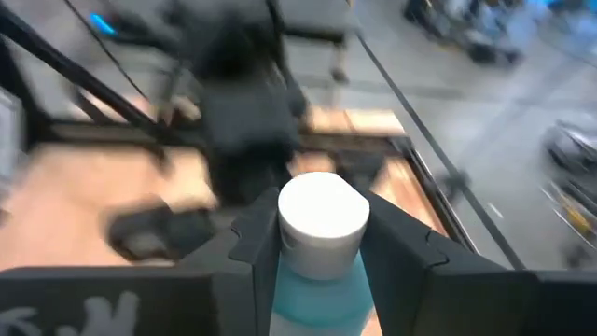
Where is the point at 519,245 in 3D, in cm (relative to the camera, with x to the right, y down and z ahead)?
(122.5, 41.4, 164.0)

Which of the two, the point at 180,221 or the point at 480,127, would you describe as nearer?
the point at 180,221

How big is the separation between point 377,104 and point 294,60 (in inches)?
37.75

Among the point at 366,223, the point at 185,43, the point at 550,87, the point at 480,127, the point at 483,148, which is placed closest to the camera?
the point at 366,223

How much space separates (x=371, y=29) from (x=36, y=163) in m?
4.344

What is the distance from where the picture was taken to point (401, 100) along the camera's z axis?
2722 mm

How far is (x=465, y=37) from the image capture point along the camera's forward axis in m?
3.912

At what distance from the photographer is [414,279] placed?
0.210 feet

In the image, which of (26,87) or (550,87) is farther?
(550,87)

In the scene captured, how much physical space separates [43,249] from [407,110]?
2.627 m

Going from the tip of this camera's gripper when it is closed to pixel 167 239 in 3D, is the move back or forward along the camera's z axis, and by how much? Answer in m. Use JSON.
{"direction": "forward", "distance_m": 0.060}

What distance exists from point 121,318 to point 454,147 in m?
2.561

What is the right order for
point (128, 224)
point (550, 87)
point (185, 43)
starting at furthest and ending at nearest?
point (550, 87)
point (185, 43)
point (128, 224)

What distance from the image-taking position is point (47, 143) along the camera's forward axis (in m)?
0.543

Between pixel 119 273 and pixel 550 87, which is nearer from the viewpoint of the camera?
pixel 119 273

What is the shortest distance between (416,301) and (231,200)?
0.488 ft

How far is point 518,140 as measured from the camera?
247.2 centimetres

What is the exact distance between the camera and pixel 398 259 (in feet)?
0.233

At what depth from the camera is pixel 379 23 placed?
14.220 feet

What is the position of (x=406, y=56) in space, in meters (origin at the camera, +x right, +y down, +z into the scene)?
(1.298, -1.333, 3.538)

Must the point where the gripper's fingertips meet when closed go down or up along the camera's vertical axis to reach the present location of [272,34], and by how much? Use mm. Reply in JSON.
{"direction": "up", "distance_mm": 109}

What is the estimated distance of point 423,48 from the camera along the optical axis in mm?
3825

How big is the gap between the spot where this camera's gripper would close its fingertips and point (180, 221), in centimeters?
9.9

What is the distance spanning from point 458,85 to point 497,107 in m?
0.451

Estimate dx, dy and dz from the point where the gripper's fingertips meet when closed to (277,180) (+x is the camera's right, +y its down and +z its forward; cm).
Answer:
(-2.3, -1.1, 8.8)

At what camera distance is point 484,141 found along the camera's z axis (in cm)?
239.2

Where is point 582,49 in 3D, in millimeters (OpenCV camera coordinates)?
(4083, -1718, 4269)
